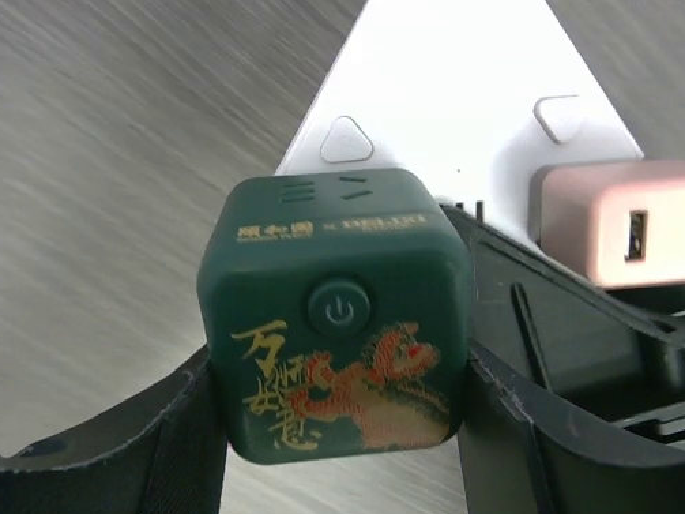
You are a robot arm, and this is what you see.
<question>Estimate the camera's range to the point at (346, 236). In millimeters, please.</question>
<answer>112</answer>
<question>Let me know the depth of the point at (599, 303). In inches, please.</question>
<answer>6.6</answer>
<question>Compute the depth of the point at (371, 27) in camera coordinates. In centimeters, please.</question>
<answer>15.7</answer>
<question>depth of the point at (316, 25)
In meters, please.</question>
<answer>0.292</answer>
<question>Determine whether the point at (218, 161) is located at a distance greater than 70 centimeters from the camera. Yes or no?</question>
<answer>no</answer>
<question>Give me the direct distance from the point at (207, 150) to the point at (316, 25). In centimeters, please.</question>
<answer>8.9</answer>
